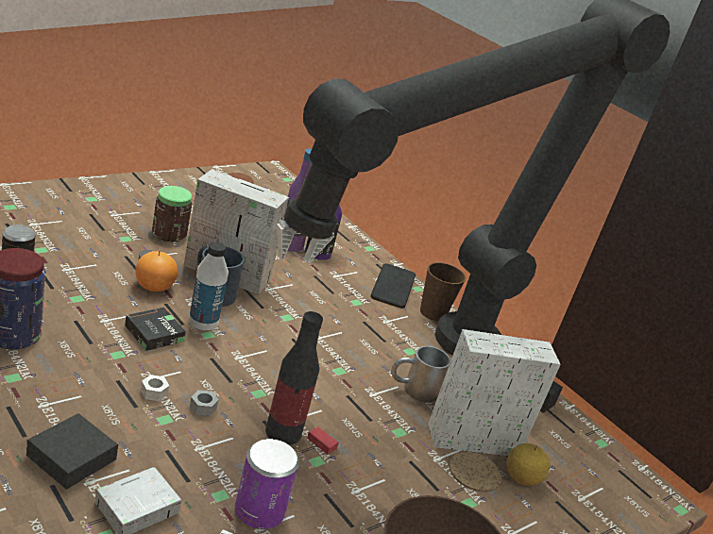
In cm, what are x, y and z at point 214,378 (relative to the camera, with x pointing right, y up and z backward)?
(-24.3, -19.2, -148.5)

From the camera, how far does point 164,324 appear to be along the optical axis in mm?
1543

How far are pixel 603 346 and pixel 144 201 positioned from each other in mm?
1535

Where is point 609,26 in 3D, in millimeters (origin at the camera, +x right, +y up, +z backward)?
(423, 402, -1452)

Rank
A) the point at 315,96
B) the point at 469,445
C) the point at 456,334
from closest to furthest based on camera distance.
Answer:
the point at 315,96 < the point at 469,445 < the point at 456,334

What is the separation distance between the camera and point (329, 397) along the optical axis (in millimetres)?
1515

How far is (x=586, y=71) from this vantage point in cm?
151.1

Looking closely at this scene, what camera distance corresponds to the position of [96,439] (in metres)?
1.254

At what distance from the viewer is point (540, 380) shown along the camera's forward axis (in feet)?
4.636

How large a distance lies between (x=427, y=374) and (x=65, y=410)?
61.2 cm

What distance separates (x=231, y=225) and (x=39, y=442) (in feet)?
2.002

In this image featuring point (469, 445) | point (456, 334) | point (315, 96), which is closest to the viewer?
point (315, 96)

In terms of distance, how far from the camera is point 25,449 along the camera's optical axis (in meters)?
1.247

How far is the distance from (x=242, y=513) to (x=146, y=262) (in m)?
0.590

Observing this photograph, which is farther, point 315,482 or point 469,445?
point 469,445

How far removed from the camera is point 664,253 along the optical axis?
2.529 meters

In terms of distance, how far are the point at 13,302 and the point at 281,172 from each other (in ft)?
3.325

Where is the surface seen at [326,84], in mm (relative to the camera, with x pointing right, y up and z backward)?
(-46, 276, -1306)

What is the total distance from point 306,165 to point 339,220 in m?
0.143

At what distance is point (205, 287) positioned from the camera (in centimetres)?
155.0

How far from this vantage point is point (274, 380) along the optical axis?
1519 millimetres
